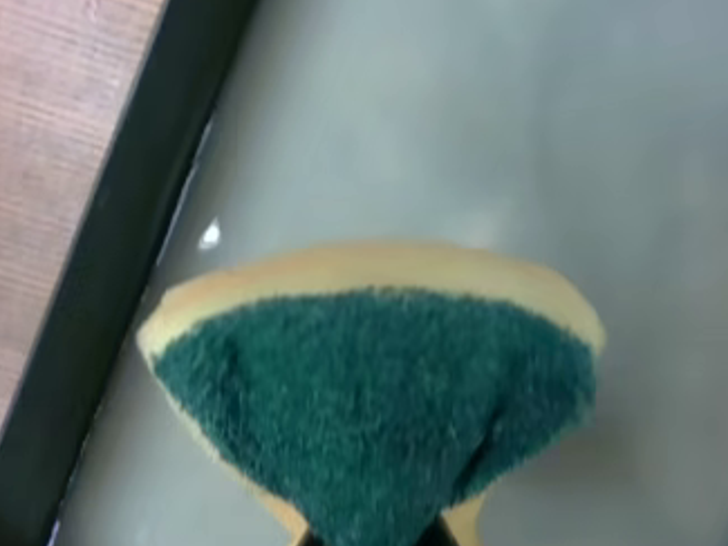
**the spot at pixel column 328, row 142 further than 80 millimetres from cam
(yes/no)**
Yes.

**Depth of the spot at pixel column 372, row 30 from the viewer in millimetres? Number only.**
188

**Estimate the distance between the camera and the spot at pixel column 626, row 538. (Unit: millimetres) Number only.**
188

**Please tell me the depth of the spot at pixel column 556, row 209 as seen from the camera. (Unit: millimetres) Number only.**
188

**how far apart the spot at pixel column 556, row 209 and the spot at pixel column 10, row 394
(Unit: millimetres) Number only.**
151

**Tell me the distance from the viewpoint to the spot at pixel column 364, row 144. (Unit: millimetres) Number only.**
188

